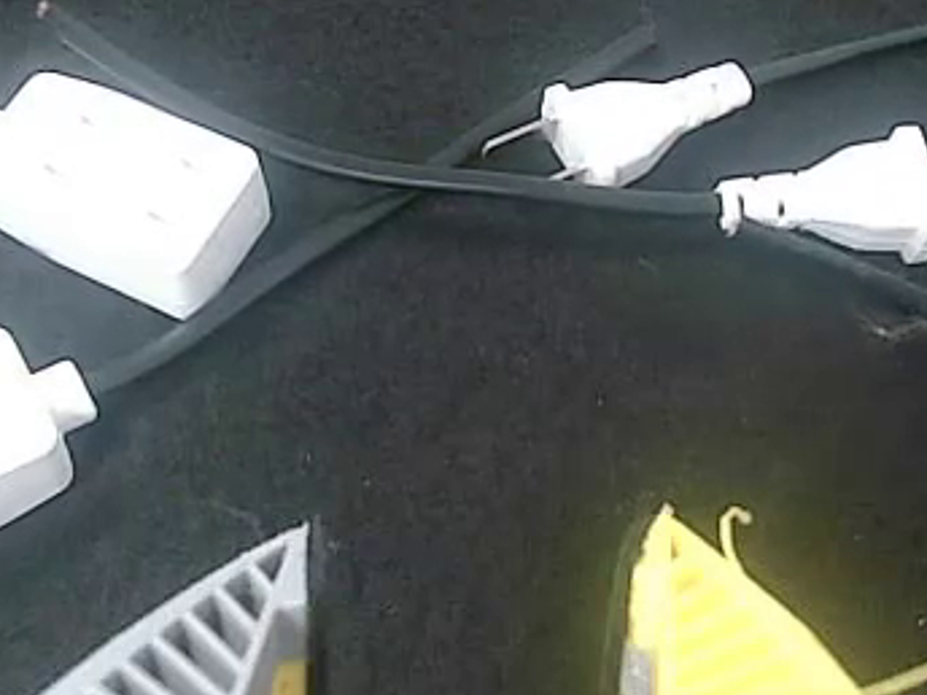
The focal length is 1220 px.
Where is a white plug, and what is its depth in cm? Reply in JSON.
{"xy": [607, 130], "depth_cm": 22.7}
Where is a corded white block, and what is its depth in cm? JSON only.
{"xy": [109, 184], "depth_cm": 21.3}
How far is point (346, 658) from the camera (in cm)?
19.3
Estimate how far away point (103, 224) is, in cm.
21.1
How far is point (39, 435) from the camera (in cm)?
19.4
